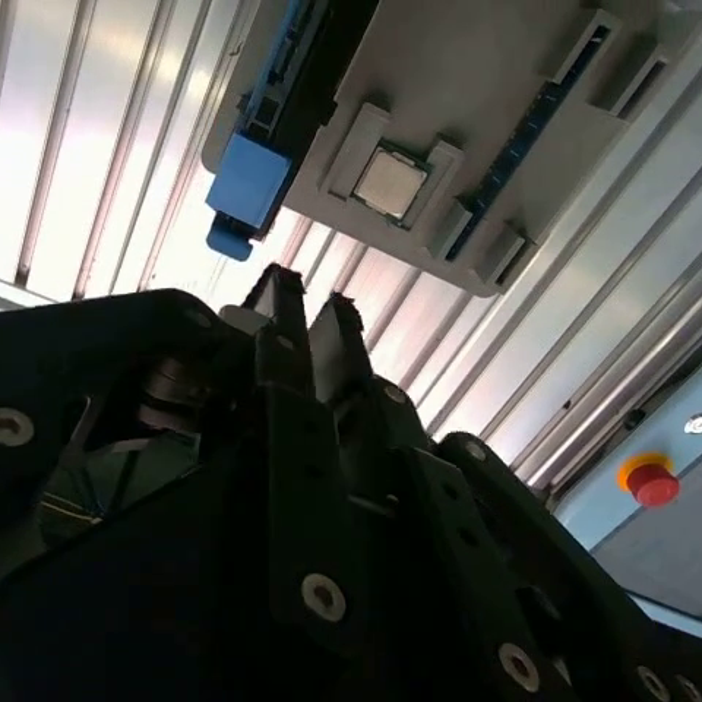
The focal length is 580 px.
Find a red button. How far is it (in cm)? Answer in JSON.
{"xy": [654, 486], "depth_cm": 38.9}
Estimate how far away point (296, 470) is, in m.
0.082
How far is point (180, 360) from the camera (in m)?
0.105
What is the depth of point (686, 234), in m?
0.358
